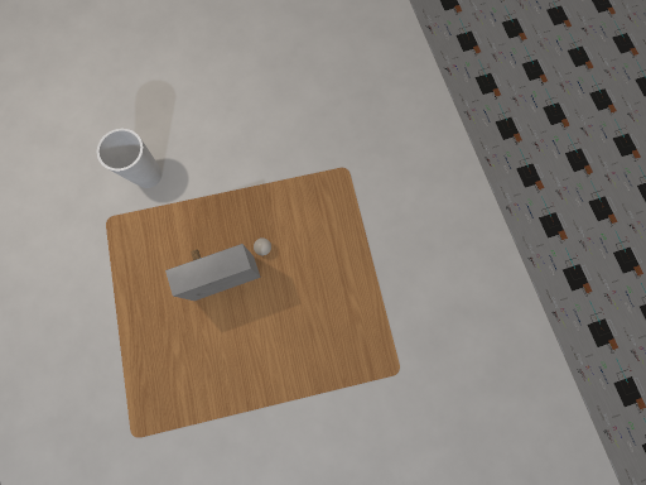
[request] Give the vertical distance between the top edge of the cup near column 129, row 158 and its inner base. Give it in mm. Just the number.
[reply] 96
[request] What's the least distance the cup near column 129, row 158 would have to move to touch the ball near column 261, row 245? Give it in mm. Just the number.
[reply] 197
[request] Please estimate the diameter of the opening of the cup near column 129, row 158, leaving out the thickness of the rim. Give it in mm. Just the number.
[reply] 59
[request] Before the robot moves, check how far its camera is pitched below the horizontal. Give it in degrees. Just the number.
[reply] 78
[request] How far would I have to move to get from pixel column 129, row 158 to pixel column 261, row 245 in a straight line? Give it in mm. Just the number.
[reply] 262
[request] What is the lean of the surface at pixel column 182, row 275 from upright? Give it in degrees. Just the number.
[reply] 90
